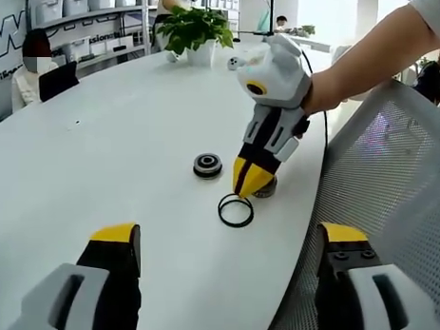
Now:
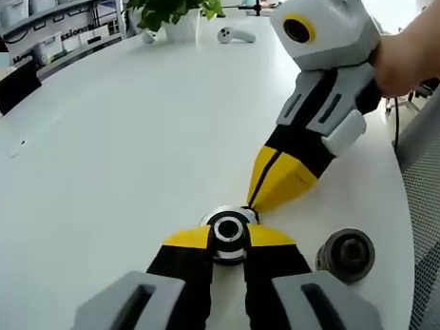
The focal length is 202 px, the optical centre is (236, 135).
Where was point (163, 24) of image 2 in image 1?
[186, 49]
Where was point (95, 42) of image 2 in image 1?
[120, 50]
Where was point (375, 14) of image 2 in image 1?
hidden
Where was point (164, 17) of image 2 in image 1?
[187, 44]
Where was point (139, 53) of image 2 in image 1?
[165, 70]
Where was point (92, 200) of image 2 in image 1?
[140, 151]
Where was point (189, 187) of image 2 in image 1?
[194, 148]
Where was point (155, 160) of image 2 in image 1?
[178, 136]
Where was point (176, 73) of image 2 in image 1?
[193, 91]
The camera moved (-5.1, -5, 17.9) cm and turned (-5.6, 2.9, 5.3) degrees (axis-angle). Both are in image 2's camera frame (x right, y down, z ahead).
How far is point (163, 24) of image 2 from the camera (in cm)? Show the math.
Match in image 1: (186, 49)
Lens distortion: too large to triangulate
Depth by eye ≈ 64.2 cm
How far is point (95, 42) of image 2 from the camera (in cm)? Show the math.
Match in image 1: (120, 50)
Lens distortion: too large to triangulate
Depth by eye ≈ 161.4 cm
